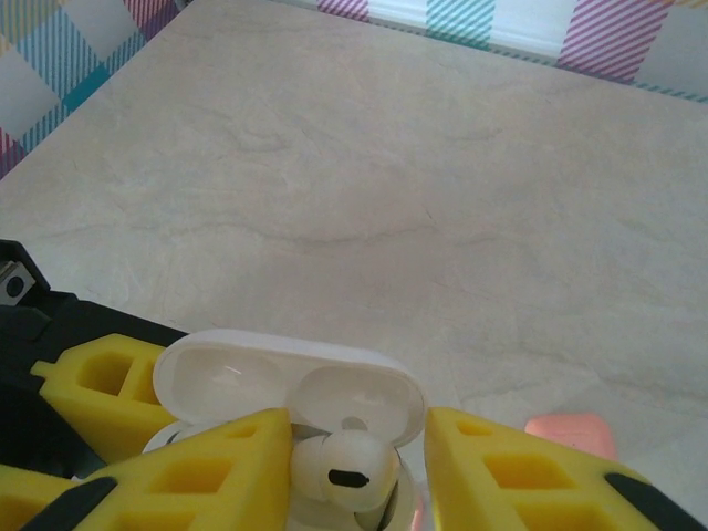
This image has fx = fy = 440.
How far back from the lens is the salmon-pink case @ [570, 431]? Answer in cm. 31.6 cm.
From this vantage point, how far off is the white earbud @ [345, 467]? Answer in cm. 8.3 cm.
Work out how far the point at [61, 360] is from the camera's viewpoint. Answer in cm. 9.8 cm.
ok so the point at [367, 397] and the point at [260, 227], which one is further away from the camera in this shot The point at [260, 227].
